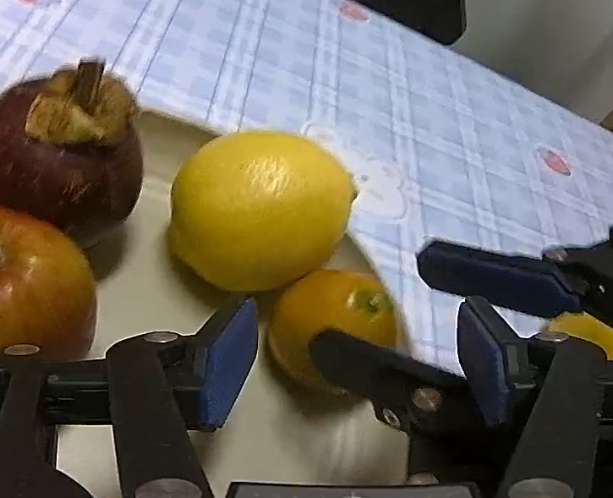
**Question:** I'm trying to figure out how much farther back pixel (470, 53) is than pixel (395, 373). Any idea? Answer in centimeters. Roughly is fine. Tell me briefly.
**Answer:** Something like 116 centimeters.

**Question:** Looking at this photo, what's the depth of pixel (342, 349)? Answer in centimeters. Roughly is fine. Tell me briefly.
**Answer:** It's about 17 centimeters away.

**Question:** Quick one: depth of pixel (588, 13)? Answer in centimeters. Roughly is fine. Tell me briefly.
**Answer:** About 116 centimeters from the camera.

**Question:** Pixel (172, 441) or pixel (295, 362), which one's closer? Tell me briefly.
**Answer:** Looks like pixel (172, 441).

